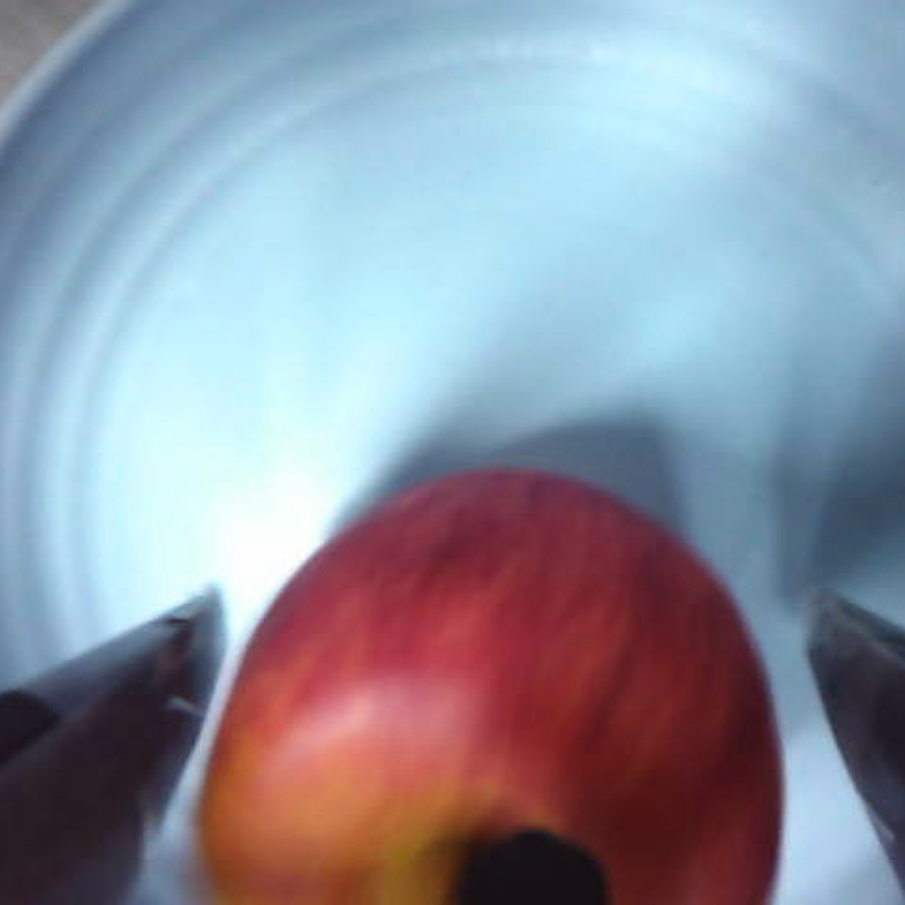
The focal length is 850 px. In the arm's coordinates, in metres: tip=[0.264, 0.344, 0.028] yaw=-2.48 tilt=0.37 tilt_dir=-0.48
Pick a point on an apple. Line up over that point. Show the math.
Apple: pixel (502, 658)
Where the gripper would land: (519, 613)
Offset right in the image ~ 0.006 m (as if seen from straight overhead; perspective puts the point's pixel left of the landing spot)
Offset up in the image ~ 0.008 m (as if seen from straight overhead; perspective puts the point's pixel below the landing spot)
Image right, in the arm's axes = (cos(yaw), sin(yaw)) = (cos(-2.48), sin(-2.48)) = (-0.789, -0.614)
Image up, in the arm's axes = (-sin(yaw), cos(yaw)) = (0.614, -0.789)
Move = offset right * image right + offset up * image up = 0.006 * (-0.789, -0.614) + 0.008 * (0.614, -0.789) = (0.000, -0.010) m
Target = tip + move = (0.264, 0.344) + (0.000, -0.010) = (0.264, 0.334) m
Length of the move = sqrt(0.000**2 + (-0.010)**2) = 0.010 m
Lined up to begin with (within 0.02 m)? 0.010 < 0.02, so yes
